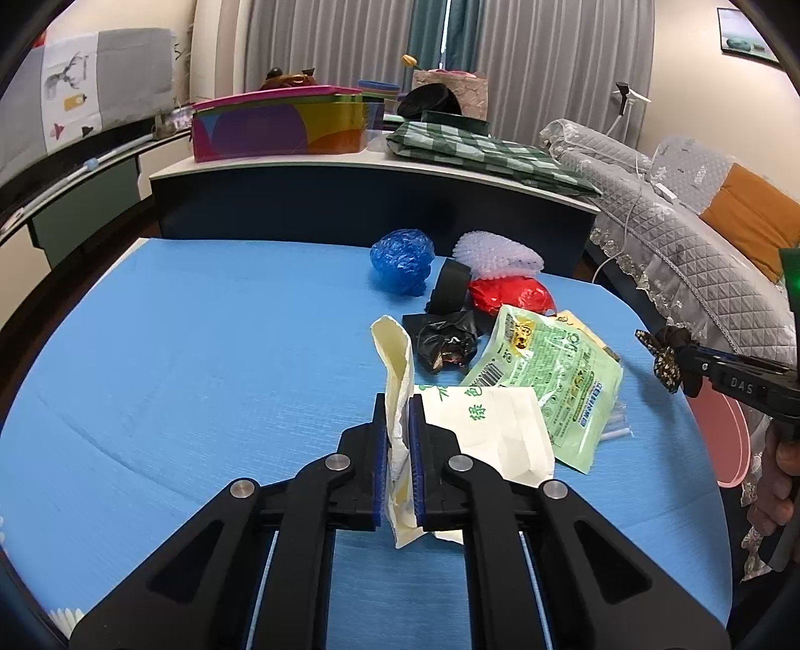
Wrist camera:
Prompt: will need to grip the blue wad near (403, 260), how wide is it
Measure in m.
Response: approx. 0.059 metres

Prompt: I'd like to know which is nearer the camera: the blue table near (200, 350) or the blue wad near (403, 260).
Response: the blue table

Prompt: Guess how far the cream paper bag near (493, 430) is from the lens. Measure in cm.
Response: approx. 16.5 centimetres

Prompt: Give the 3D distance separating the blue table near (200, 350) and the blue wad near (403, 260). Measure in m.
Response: approx. 0.186 metres

